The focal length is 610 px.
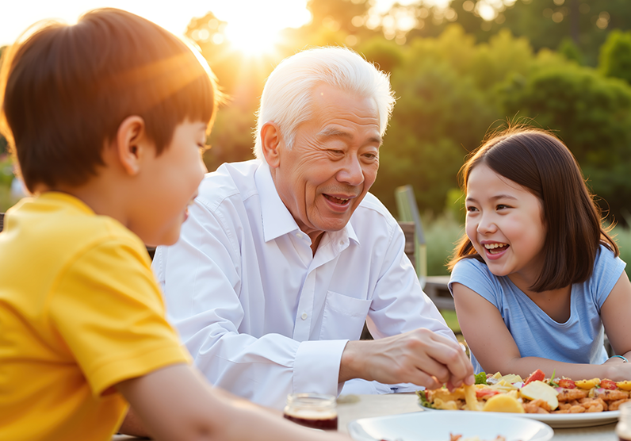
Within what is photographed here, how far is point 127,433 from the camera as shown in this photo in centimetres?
135

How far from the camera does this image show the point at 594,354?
239 centimetres

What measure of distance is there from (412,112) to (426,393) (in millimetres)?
21920

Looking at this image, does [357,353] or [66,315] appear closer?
[66,315]

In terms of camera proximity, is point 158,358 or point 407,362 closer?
point 158,358

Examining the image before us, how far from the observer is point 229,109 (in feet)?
64.7

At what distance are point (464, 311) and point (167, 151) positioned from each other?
62.8 inches

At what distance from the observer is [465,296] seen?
231 centimetres

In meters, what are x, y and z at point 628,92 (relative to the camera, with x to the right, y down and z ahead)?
(10.98, -4.50, 21.30)

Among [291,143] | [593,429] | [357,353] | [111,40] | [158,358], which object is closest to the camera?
[158,358]

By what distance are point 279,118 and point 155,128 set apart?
1.30 meters

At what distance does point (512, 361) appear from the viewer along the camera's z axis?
2.10 m

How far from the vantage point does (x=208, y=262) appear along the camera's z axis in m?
1.92

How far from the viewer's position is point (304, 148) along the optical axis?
2209 mm

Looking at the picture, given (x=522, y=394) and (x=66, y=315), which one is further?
(x=522, y=394)

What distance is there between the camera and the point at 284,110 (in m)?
2.23

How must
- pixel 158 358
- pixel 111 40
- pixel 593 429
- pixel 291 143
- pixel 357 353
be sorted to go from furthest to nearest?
pixel 291 143
pixel 357 353
pixel 593 429
pixel 111 40
pixel 158 358

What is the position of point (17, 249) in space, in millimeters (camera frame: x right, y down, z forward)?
(-421, 41, 856)

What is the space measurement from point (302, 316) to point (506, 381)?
0.79 m

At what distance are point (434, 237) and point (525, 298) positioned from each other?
879 centimetres

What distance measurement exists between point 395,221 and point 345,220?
1.25ft

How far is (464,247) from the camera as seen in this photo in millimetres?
2652

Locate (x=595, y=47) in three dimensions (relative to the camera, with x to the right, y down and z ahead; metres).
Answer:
(12.90, -7.97, 27.92)
